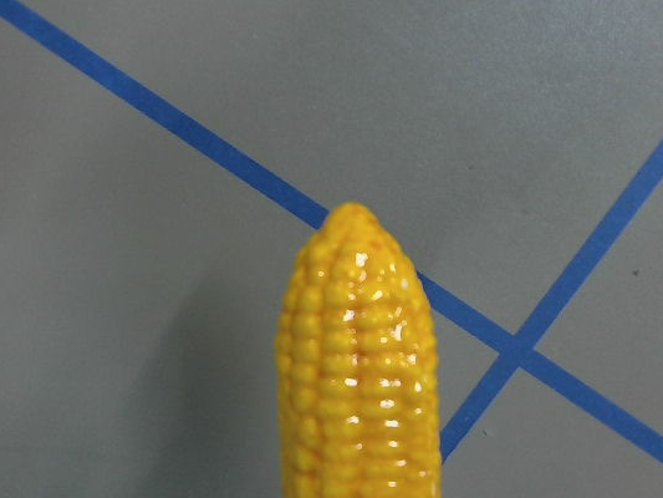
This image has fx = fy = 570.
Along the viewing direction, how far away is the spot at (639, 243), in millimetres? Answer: around 252 millimetres
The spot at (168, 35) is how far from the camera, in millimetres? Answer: around 243 millimetres
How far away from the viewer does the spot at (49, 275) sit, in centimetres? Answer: around 25.8 centimetres
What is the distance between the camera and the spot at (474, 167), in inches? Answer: around 9.8 inches
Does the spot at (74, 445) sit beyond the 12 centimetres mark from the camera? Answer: yes
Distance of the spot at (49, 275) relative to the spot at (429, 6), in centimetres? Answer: around 20.5 centimetres
